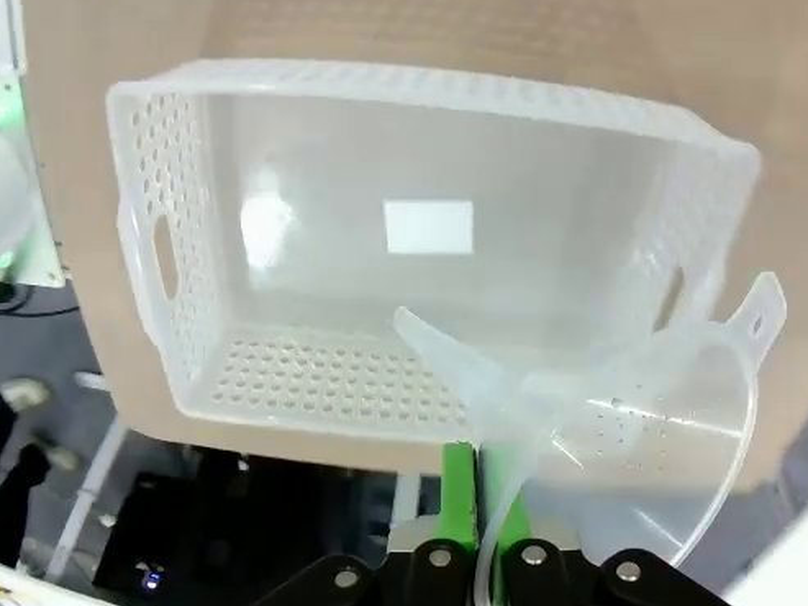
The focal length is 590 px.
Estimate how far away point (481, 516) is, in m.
0.125
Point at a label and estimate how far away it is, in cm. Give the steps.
Position in the image: (428, 225)
Edge pixels: (385, 226), (472, 226)
Size in the image = 472 - 385 = 87 px
True size ≈ 5.1 cm
Distance from the camera = focal length · true size / size in the image = 590 · 5.1 / 87 = 34.6 cm
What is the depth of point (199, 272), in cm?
34.0
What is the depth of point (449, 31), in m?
0.267
